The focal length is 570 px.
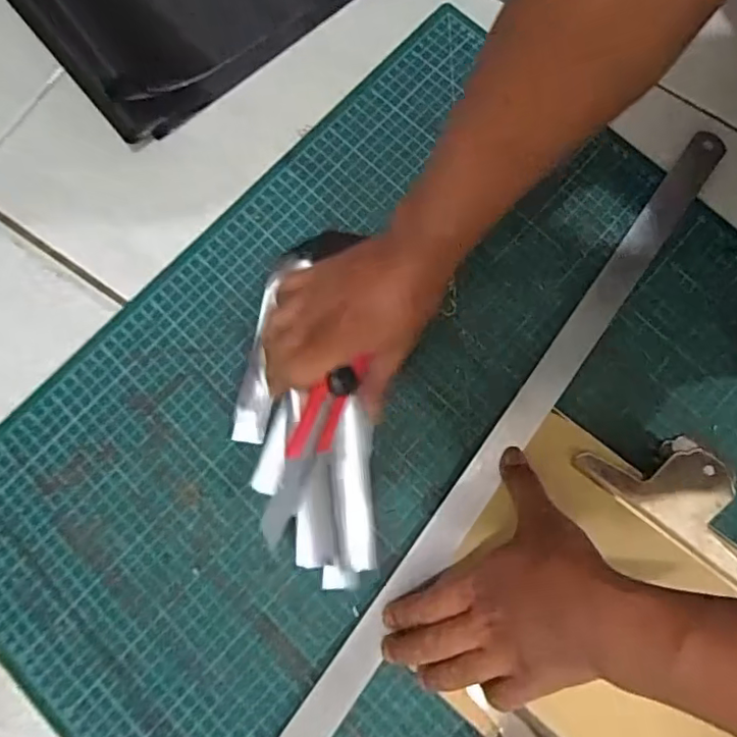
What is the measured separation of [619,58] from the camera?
23.6cm

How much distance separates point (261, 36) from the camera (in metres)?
0.474

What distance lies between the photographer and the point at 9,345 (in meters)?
0.490

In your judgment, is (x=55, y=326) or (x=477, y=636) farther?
(x=55, y=326)

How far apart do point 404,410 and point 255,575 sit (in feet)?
0.514

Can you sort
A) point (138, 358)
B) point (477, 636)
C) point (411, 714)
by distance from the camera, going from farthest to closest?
1. point (138, 358)
2. point (411, 714)
3. point (477, 636)

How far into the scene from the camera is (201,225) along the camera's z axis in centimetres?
48.1

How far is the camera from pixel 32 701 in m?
0.465

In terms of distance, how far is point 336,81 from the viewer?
0.469 meters

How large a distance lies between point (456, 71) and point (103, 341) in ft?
1.194

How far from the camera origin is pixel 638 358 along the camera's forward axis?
16.75 inches

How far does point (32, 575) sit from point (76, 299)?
0.665 ft

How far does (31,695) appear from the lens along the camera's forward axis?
466 millimetres

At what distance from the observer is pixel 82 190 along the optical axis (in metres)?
0.496

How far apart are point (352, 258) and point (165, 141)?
22.4cm

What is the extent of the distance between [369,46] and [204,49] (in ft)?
0.461

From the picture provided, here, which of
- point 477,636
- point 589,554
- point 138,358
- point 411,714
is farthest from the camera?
point 138,358

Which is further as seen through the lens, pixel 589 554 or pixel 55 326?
pixel 55 326

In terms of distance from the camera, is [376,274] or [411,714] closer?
[376,274]

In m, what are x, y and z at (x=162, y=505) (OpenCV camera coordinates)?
(-0.148, 0.096, 0.462)

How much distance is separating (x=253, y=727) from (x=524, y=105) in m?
0.440

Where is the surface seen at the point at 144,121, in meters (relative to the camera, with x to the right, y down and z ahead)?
(-0.184, -0.207, 0.473)

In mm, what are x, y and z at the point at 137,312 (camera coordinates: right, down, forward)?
(-181, -49, 477)
